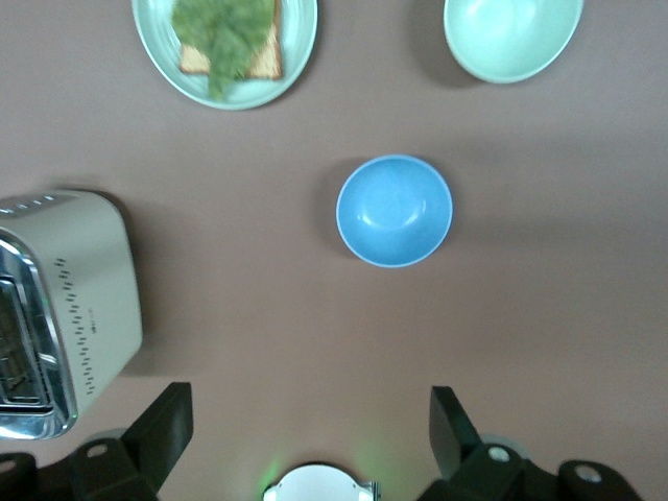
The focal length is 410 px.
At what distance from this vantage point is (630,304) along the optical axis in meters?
0.564

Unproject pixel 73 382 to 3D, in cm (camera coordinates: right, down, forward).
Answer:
(-28.3, 13.7, 43.0)

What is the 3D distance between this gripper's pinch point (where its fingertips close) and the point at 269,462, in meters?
0.605

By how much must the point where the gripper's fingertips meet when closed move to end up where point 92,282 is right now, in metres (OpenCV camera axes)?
(-0.268, -0.031, 0.292)

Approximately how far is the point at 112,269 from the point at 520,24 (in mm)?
552

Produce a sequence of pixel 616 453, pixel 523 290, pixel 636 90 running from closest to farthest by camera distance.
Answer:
pixel 636 90 → pixel 523 290 → pixel 616 453

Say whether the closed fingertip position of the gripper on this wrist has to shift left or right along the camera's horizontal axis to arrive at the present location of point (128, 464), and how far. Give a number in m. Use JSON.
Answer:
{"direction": "left", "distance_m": 0.041}

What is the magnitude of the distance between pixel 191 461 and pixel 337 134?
593mm

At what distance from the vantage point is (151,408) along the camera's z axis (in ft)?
0.421

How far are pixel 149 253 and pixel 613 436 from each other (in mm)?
768

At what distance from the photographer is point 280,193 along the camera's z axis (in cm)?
52.6

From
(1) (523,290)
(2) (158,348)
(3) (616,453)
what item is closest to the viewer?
(1) (523,290)

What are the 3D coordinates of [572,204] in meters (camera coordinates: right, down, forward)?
(0.304, -0.066, 0.519)

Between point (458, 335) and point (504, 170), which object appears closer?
point (504, 170)

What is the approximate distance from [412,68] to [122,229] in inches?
16.35

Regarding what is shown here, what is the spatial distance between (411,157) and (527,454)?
0.528m

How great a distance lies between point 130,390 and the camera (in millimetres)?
639

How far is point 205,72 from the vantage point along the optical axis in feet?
1.501

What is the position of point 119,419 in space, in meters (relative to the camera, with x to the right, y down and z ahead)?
(-0.358, 0.270, 0.660)

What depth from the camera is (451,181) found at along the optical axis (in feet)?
1.692

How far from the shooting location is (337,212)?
1.588 ft

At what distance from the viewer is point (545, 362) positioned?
60.1cm

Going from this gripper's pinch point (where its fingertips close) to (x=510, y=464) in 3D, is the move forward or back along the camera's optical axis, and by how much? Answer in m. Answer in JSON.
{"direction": "back", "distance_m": 0.064}

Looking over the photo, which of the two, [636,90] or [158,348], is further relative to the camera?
[158,348]

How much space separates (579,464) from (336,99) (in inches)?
18.02

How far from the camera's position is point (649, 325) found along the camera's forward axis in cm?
57.5

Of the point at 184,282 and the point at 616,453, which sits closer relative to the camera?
the point at 184,282
